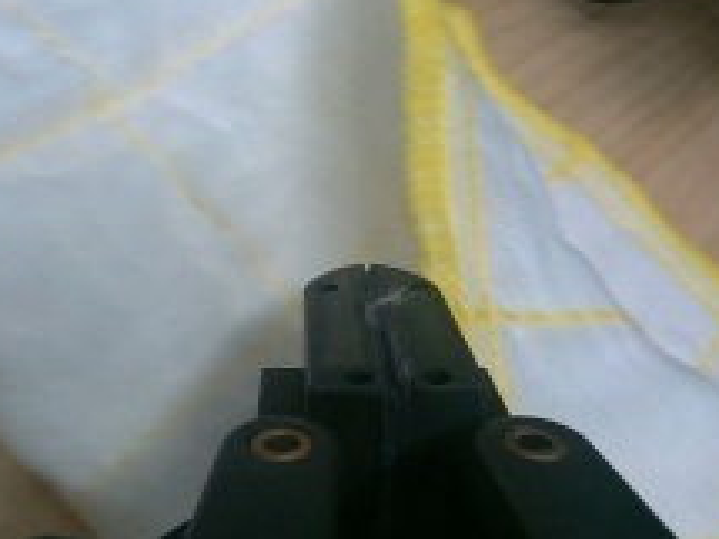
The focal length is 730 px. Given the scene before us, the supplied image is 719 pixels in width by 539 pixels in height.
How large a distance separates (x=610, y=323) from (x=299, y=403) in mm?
65

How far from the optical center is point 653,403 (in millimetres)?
116

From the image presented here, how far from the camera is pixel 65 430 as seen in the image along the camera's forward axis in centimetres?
9.6

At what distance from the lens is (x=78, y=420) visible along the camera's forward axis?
0.096 metres

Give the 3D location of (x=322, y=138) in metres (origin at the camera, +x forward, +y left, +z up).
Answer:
(0.127, 0.007, 0.023)

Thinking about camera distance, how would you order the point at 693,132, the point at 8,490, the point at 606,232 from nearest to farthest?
the point at 8,490 < the point at 606,232 < the point at 693,132

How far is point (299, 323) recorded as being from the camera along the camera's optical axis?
0.338 ft

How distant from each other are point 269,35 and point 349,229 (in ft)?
0.157

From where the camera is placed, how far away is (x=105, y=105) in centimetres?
11.8

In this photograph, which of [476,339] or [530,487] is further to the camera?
[476,339]

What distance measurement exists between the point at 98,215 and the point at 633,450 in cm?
8.7

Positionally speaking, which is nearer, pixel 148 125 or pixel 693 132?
pixel 148 125

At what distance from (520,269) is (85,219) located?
70 mm

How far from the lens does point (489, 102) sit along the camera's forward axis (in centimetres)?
16.3

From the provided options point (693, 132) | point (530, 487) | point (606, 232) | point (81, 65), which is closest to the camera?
point (530, 487)

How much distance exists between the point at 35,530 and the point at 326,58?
9.6 centimetres

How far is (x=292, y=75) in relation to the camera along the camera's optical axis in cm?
13.5

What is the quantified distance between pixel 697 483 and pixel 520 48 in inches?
4.57

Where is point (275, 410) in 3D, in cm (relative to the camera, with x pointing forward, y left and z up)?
(8.1, 1.0, -1.6)

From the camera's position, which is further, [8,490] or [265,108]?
[265,108]

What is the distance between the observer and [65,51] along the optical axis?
0.391ft

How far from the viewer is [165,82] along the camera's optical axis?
128 mm

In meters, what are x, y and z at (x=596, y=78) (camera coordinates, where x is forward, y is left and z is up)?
(0.189, -0.059, 0.047)
